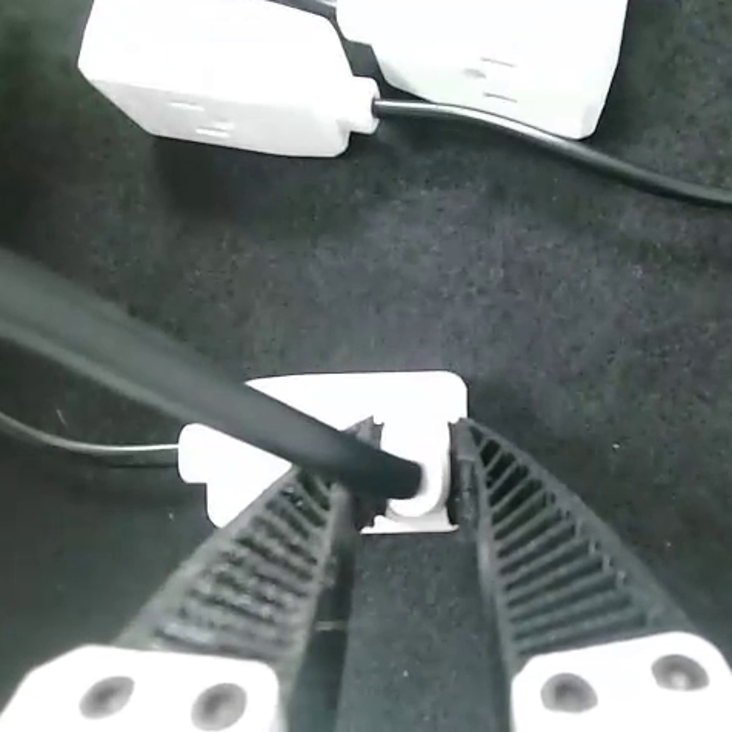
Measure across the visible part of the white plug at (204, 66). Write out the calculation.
True size ≈ 5.6 cm
Edges: (82, 47), (377, 94)
Size in the image = sqrt((377 - 82)^2 + (94 - 47)^2) = 299 px
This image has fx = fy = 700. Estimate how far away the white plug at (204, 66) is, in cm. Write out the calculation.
Depth = focal length * true size / size in the image = 700 * 5.6 / 299 = 13.1 cm
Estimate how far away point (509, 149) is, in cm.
14.8
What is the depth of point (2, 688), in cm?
14.6
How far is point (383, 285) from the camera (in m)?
0.147
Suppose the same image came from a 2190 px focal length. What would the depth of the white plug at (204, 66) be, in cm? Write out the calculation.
Depth = focal length * true size / size in the image = 2190 * 5.6 / 299 = 41.0 cm
